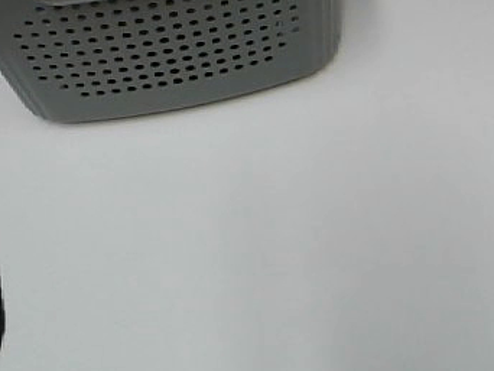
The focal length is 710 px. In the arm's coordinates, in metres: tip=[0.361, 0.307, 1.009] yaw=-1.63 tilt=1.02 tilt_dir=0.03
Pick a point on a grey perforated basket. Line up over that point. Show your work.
Grey perforated basket: pixel (241, 23)
Going straight down, the gripper lands: below the picture
Gap right in the picture ≈ -0.042 m
Gap up in the picture ≈ 0.244 m
Picture right, in the arm's axes = (cos(yaw), sin(yaw)) = (cos(-1.63), sin(-1.63)) = (-0.059, -0.998)
Picture up, in the arm's axes = (-sin(yaw), cos(yaw)) = (0.998, -0.059)
Move = gap right · picture right + gap up · picture up = -0.042 · (-0.059, -0.998) + 0.244 · (0.998, -0.059) = (0.246, 0.028) m
New position = tip + move = (0.361, 0.307) + (0.246, 0.028) = (0.607, 0.335) m
Distance to move = √(0.246² + 0.028²) = 0.248 m
Already lined up (within 0.02 m)? 0.248 ≥ 0.02, so no
